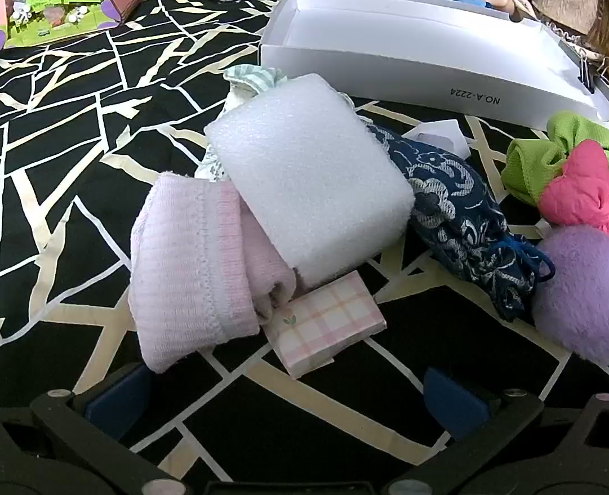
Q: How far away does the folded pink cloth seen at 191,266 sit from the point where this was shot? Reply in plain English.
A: About 0.131 m from the camera.
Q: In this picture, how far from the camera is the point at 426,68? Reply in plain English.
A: The depth is 0.252 m.
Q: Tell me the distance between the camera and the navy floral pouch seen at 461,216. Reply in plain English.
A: Approximately 0.140 m.
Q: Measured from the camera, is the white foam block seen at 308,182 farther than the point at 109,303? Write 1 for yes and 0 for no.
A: 0
